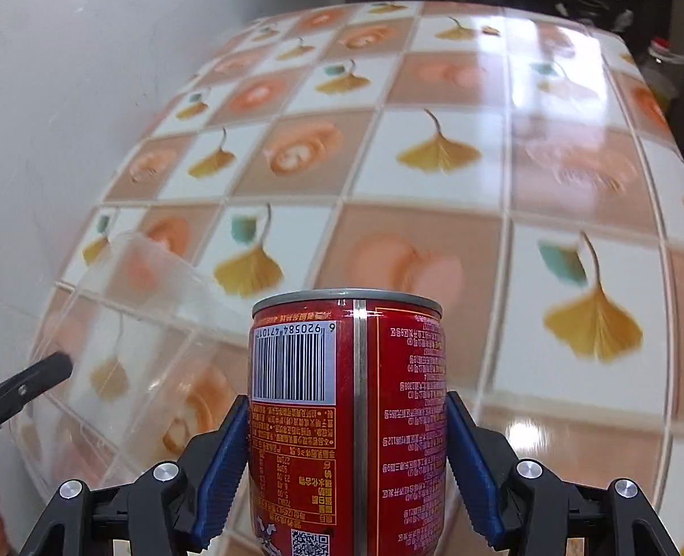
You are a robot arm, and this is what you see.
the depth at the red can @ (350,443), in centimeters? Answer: 7.2 cm
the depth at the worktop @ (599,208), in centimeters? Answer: 15.6 cm
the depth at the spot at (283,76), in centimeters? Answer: 33.7 cm
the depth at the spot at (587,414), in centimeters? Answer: 11.3 cm
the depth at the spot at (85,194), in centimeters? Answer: 37.2 cm
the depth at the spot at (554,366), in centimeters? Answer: 12.8 cm
